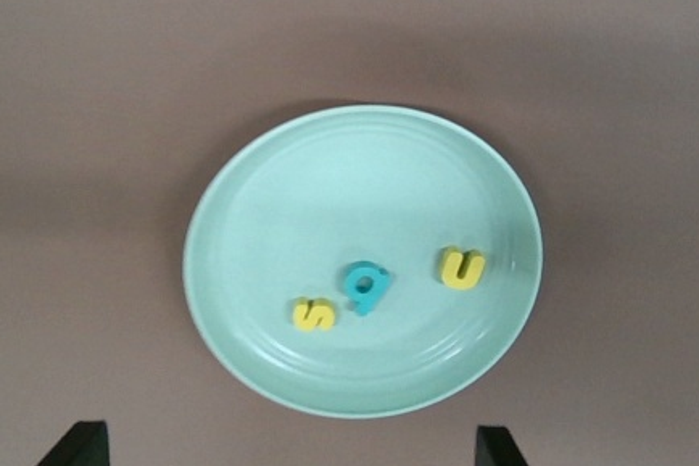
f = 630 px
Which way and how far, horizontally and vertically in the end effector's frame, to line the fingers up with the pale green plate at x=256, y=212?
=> left: 33 millimetres / up: 38 millimetres
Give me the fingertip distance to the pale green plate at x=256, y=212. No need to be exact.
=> around 195 millimetres
